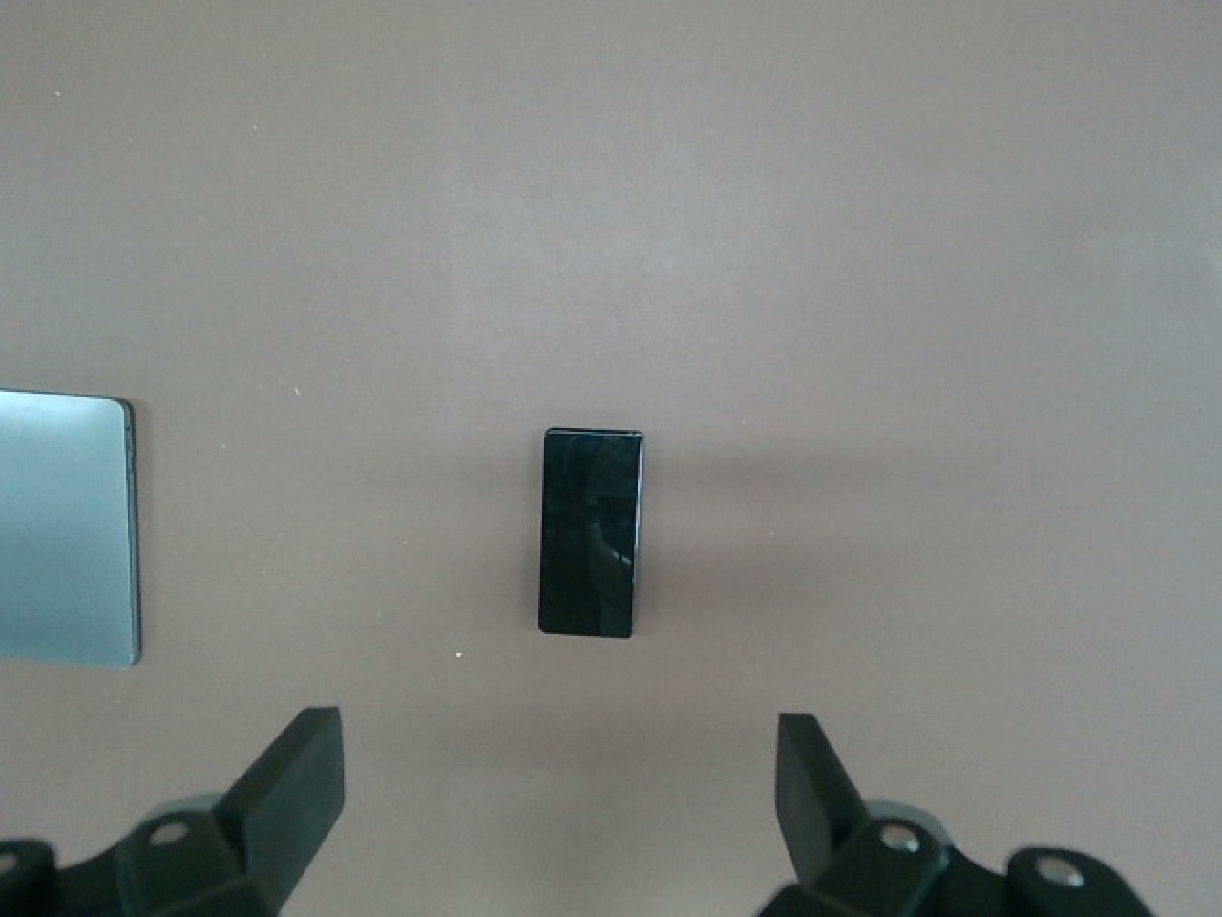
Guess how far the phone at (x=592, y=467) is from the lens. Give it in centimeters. Estimated at 53.9 cm.
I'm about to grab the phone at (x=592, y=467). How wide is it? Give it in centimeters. Somewhere near 6.9 cm.
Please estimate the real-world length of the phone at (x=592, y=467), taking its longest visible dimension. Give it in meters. Approximately 0.155 m.
